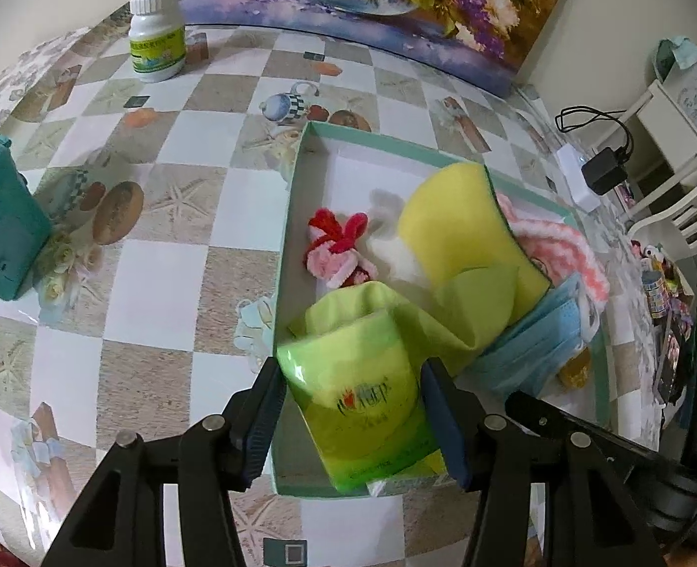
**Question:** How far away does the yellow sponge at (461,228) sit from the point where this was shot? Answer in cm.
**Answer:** Looks like 15.6 cm.

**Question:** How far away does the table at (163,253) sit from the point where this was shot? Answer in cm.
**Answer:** Looks like 16.6 cm.

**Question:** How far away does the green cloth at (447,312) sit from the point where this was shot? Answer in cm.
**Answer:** Looks like 14.9 cm.

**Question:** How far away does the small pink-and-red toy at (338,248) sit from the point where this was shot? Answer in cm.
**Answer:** Looks like 17.0 cm.

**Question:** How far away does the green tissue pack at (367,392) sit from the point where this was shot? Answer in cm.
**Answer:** Looks like 10.5 cm.

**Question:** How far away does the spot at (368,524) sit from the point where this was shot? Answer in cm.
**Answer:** Looks like 13.7 cm.

